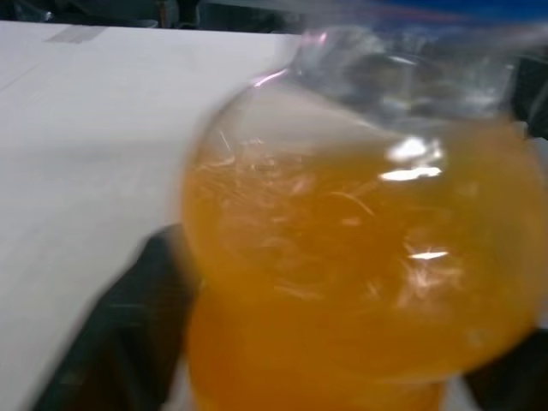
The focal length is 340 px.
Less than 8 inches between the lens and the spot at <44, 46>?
Nope
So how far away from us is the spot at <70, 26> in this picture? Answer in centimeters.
49.1
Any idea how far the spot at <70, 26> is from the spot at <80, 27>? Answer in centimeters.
1.6
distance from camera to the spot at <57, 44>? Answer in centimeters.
42.2
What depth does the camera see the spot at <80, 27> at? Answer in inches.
19.3
